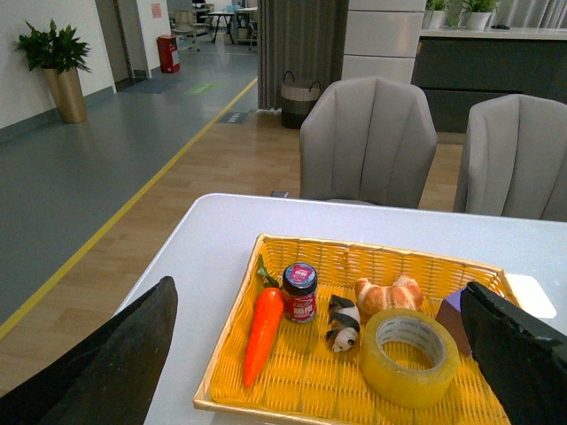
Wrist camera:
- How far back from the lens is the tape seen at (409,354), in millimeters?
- 466 millimeters
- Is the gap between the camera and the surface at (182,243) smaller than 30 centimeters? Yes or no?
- no
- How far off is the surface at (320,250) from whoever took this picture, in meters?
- 0.572 meters
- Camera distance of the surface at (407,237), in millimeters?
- 720 millimeters
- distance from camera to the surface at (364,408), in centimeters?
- 40.6 centimeters
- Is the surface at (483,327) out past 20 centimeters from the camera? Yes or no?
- no
